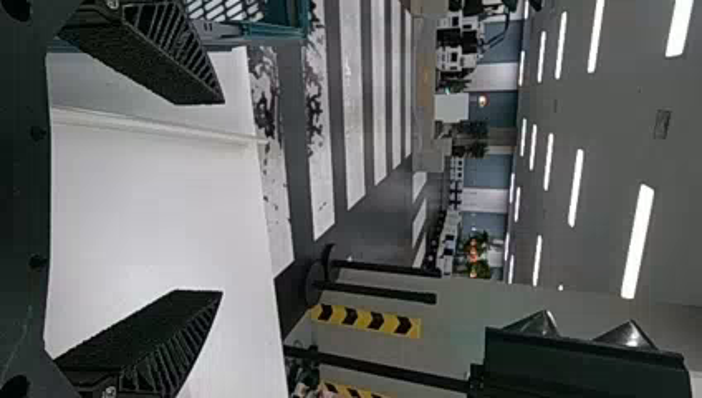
Query: How distant is the surface at <658, 45> from the surface at <494, 22>, in meters? Digits only.
Result: 10.11
Query: How distant is the surface at <674, 138> from the surface at <383, 228>, in meters? Digits only.
Result: 3.00
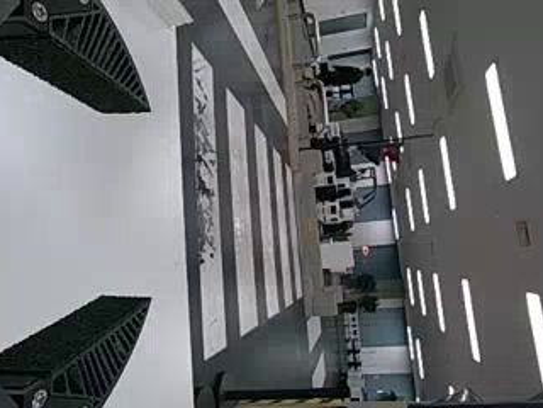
Query: How distant is the surface at <46, 267> from the surface at <362, 283>, in meters? Digits only.
Result: 14.23
Query: How distant is the surface at <469, 291> from the surface at <195, 204>, in meters? Digits only.
Result: 5.01
